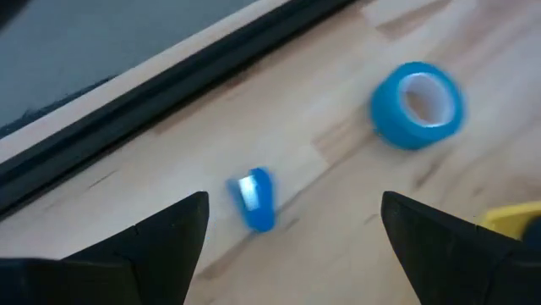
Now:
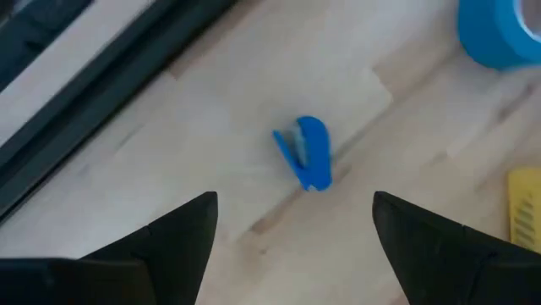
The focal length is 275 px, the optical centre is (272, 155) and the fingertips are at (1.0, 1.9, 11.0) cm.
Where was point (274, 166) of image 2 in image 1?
[227, 212]
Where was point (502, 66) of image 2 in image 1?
[408, 146]
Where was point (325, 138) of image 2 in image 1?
[269, 185]
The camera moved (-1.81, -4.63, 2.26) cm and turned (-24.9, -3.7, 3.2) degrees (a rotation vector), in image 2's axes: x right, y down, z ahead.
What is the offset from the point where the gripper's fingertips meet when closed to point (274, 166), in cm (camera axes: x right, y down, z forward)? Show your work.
Match in image 1: (227, 212)
Lens distortion: small
Without the rotation = (227, 212) rotated by (24.9, 3.7, -3.2) degrees = (245, 93)
Parallax in y = 93 - 166 = -73 px
Pixels from centre = 93 - 155 = -62 px
Depth = (focal length · move down - pixels from centre · move ahead) / parallax = (275 · (-4.63) - (-62) · 2.26) / (-73) = (-1273.25 - (-140.12)) / (-73) = -1133.13 / (-73) = 15.5 cm
Right of the camera = (x - centre x) · depth / focal length = (274 - 272) · 15.5 / 275 = 0.1 cm
Down from the camera = (y - centre y) · depth / focal length = (166 - 155) · 15.5 / 275 = 0.6 cm
From the fingertips = (right, down, depth) - fingertips = (0.1, 0.6, 15.5) - (1.0, 1.9, 11.0) = (-0.9, -1.3, 4.5) cm
Between the fingers? no
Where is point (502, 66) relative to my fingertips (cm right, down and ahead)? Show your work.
Match in image 1: (408, 146)
Lens distortion: small
Without the rotation = (408, 146) rotated by (24.9, 3.7, -3.2) degrees = (446, 3)
Parallax in y = 3 - 66 = -63 px
Pixels from centre = 3 - 155 = -152 px
Depth = (focal length · move down - pixels from centre · move ahead) / parallax = (275 · (-4.63) - (-152) · 2.26) / (-63) = (-1273.25 - (-343.52)) / (-63) = -929.73 / (-63) = 14.8 cm
Right of the camera ≈ 12.6 cm
Down from the camera ≈ -4.8 cm
From the fingertips = (right, down, depth) - fingertips = (12.6, -4.8, 14.8) - (1.0, 1.9, 11.0) = (11.6, -6.7, 3.8) cm
Between the fingers? no
